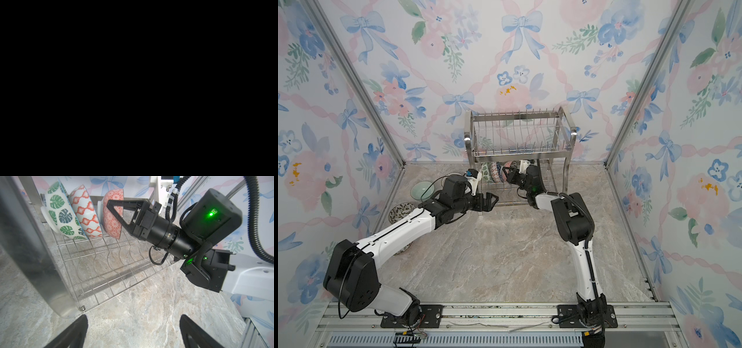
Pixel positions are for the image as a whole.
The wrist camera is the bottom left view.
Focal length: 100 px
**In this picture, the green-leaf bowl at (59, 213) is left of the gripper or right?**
Left

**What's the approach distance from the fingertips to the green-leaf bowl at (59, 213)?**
138 mm

